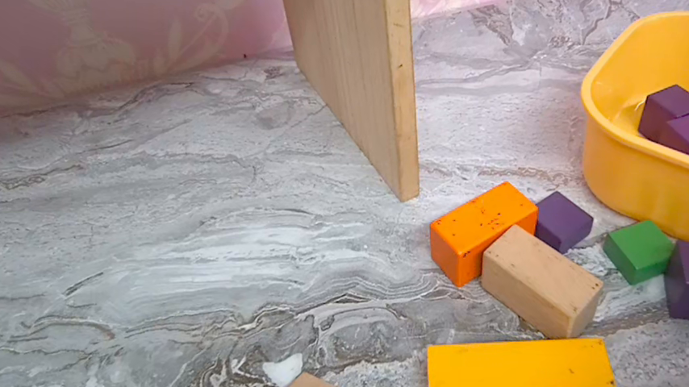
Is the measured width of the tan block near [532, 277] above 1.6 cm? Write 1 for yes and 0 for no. 1
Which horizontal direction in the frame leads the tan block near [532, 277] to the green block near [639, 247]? Right.
